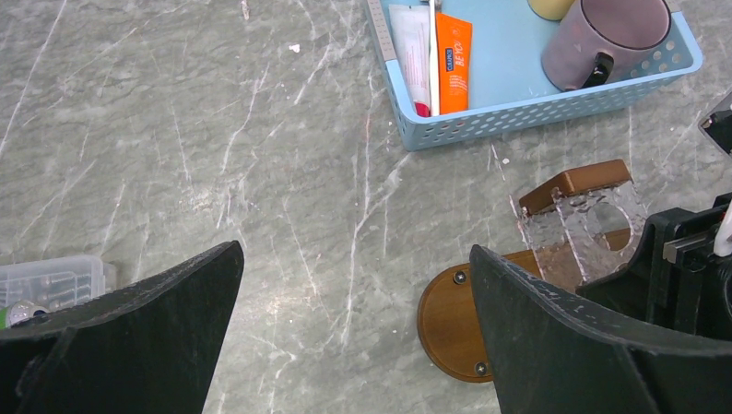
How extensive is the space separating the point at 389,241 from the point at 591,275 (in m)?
0.174

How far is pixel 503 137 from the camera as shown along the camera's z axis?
425 mm

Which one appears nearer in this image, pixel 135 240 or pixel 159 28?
pixel 135 240

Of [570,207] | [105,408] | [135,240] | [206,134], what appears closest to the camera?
[105,408]

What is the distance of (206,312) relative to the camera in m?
0.119

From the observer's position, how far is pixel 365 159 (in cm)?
40.9

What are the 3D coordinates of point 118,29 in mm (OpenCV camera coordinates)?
(-270, -194, 433)

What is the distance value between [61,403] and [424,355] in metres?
0.332

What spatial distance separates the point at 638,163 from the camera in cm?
42.6

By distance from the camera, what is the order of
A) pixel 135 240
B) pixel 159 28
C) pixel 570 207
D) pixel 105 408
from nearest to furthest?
pixel 105 408 < pixel 570 207 < pixel 135 240 < pixel 159 28

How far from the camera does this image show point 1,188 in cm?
38.0

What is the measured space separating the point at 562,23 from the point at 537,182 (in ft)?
0.533

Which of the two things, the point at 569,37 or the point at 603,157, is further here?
the point at 603,157

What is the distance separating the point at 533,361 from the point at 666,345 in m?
0.037

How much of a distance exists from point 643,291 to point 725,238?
0.066m

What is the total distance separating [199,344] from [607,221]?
0.320 meters

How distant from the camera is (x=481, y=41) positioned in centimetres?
45.3

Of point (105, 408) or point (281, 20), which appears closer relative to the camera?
point (105, 408)

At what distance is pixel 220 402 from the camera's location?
34.3cm

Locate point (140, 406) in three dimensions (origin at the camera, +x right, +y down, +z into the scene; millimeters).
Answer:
(-48, 43, 85)

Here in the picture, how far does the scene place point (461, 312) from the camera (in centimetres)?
34.7

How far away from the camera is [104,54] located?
424mm

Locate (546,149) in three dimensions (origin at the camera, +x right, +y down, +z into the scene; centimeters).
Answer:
(19.4, -6.2, 42.4)
